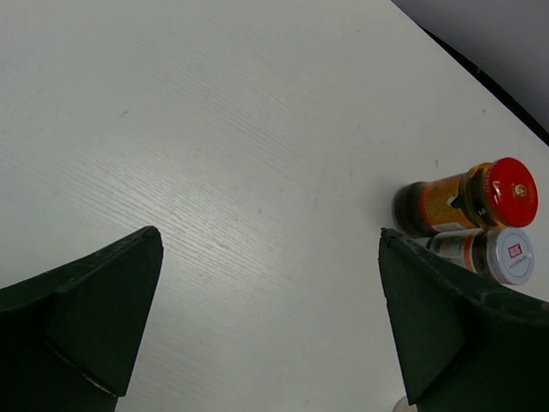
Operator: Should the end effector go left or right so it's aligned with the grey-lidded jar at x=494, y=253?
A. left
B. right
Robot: B. right
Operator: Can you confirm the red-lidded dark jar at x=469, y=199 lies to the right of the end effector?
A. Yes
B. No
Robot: A. Yes
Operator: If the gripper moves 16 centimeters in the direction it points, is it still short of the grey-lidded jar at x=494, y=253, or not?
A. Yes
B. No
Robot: B. No
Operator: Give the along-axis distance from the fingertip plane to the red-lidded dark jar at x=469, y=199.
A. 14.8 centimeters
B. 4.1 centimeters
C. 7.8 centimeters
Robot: A. 14.8 centimeters
